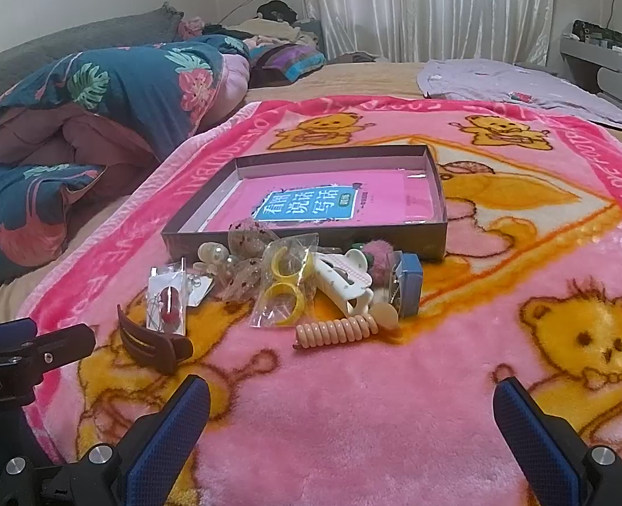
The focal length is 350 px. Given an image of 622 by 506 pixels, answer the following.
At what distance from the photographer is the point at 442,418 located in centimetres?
19.3

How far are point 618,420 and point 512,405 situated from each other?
0.175 metres

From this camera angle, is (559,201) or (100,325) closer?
(100,325)

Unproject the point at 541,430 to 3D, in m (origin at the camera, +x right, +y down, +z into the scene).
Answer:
(0.059, 0.046, 0.069)

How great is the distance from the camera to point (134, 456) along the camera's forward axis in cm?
6.8

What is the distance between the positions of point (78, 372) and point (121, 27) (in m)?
1.998

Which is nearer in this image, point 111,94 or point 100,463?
point 100,463

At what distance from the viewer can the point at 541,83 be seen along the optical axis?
1.082 metres

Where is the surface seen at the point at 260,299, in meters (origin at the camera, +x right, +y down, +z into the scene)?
(-0.043, 0.038, 0.288)

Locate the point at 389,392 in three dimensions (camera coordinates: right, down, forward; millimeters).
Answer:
(50, 92, 214)

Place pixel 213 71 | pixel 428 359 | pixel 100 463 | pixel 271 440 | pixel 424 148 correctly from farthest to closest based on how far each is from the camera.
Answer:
1. pixel 213 71
2. pixel 424 148
3. pixel 428 359
4. pixel 271 440
5. pixel 100 463

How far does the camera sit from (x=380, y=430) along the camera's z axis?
0.197 meters

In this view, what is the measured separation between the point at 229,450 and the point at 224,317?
0.394 feet

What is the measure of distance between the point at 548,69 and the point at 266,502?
319.8 cm

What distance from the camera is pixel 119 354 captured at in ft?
0.915

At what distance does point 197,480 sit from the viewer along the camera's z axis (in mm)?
200

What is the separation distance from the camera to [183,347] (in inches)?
10.15

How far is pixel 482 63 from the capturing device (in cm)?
141.9

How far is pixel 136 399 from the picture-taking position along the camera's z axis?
0.817 feet

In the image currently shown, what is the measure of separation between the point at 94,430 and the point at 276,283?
21.7 centimetres

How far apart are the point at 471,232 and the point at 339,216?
0.495ft

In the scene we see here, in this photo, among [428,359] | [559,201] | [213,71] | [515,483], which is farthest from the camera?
[213,71]

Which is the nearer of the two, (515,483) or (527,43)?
(515,483)
